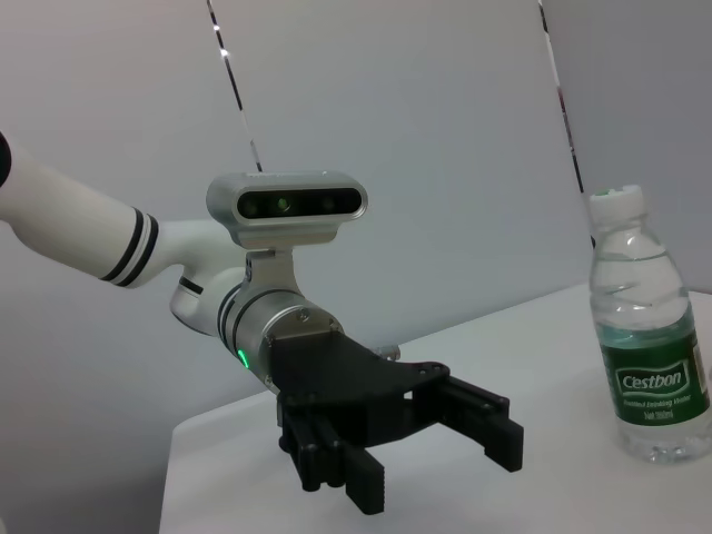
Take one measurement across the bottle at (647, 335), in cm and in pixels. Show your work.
Real span ~ 18.0 cm
Endpoints: (613, 190), (677, 461)
Span in the image = sqrt((677 - 613)**2 + (461 - 190)**2) = 278 px
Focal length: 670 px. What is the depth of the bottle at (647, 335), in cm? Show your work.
Distance = focal length * real span / span in the image = 670 * 18.0 / 278 = 43.4 cm
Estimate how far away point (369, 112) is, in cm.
84.2
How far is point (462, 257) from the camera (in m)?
0.897
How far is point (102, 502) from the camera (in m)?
0.835
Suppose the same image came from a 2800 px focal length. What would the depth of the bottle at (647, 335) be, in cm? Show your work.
Distance = focal length * real span / span in the image = 2800 * 18.0 / 278 = 181.3 cm
